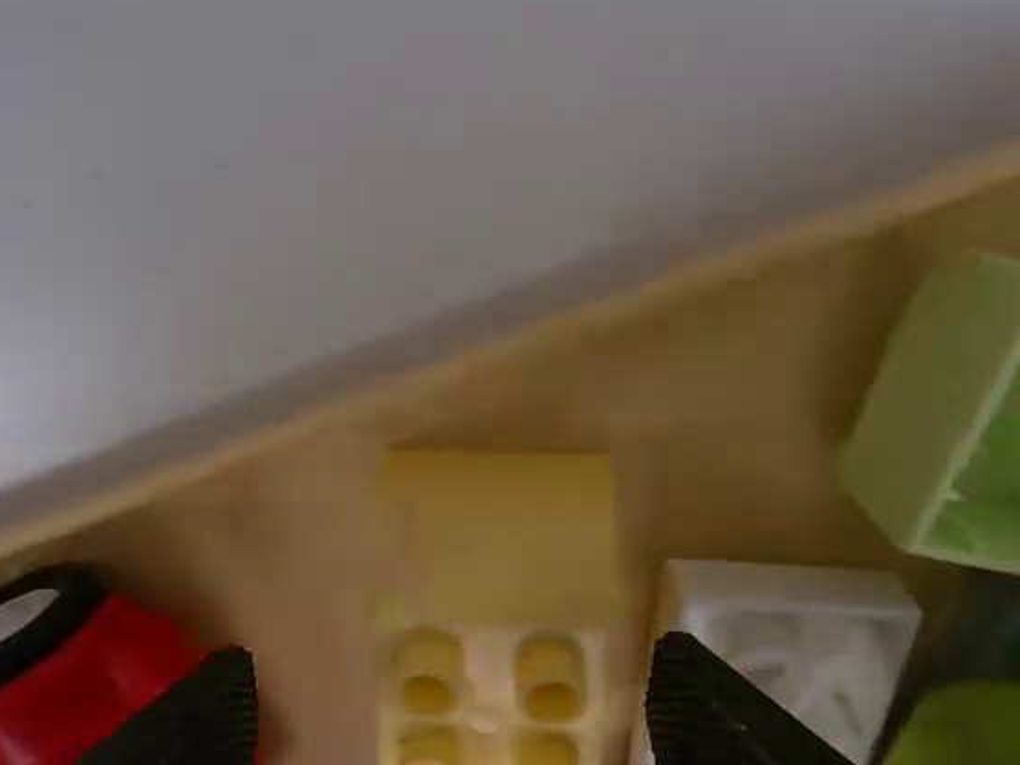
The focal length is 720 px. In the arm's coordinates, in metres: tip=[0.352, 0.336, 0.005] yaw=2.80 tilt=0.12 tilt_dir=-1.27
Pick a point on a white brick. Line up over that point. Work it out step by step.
White brick: pixel (792, 654)
Going straight down, the gripper lands at: (455, 656)
Gap right in the image ≈ 0.049 m
Gap up in the image ≈ -0.005 m
Image right, in the arm's axes = (cos(yaw), sin(yaw)) = (cos(2.80), sin(2.80)) = (-0.942, 0.335)
Image up, in the arm's axes = (-sin(yaw), cos(yaw)) = (-0.335, -0.942)
Move = gap right · image right + gap up · image up = 0.049 · (-0.942, 0.335) + (-0.005) · (-0.335, -0.942) = (-0.044, 0.021) m
New position = tip + move = (0.352, 0.336) + (-0.044, 0.021) = (0.308, 0.357) m
Length of the move = √((-0.044)² + 0.021²) = 0.049 m
Lined up before moving (within 0.02 m)? 0.049 ≥ 0.02, so no
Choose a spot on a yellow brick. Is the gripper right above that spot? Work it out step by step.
Yellow brick: pixel (499, 544)
Going straight down, the gripper lands at: (455, 656)
Gap right in the image ≈ 0.006 m
Gap up in the image ≈ 0.014 m
Image right, in the arm's axes = (cos(yaw), sin(yaw)) = (cos(2.80), sin(2.80)) = (-0.942, 0.335)
Image up, in the arm's axes = (-sin(yaw), cos(yaw)) = (-0.335, -0.942)
Move = gap right · image right + gap up · image up = 0.006 · (-0.942, 0.335) + 0.014 · (-0.335, -0.942) = (-0.010, -0.011) m
New position = tip + move = (0.352, 0.336) + (-0.010, -0.011) = (0.342, 0.325) m
Length of the move = √((-0.010)² + (-0.011)²) = 0.015 m
Lined up (within 0.02 m)? 0.015 < 0.02, so yes
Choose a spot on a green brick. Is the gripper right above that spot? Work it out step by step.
Green brick: pixel (947, 405)
Going straight down, the gripper lands at: (455, 656)
Gap right in the image ≈ 0.057 m
Gap up in the image ≈ 0.037 m
Image right, in the arm's axes = (cos(yaw), sin(yaw)) = (cos(2.80), sin(2.80)) = (-0.942, 0.335)
Image up, in the arm's axes = (-sin(yaw), cos(yaw)) = (-0.335, -0.942)
Move = gap right · image right + gap up · image up = 0.057 · (-0.942, 0.335) + 0.037 · (-0.335, -0.942) = (-0.066, -0.016) m
New position = tip + move = (0.352, 0.336) + (-0.066, -0.016) = (0.286, 0.320) m
Length of the move = √((-0.066)² + (-0.016)²) = 0.068 m
Lined up (within 0.02 m)? 0.068 ≥ 0.02, so no
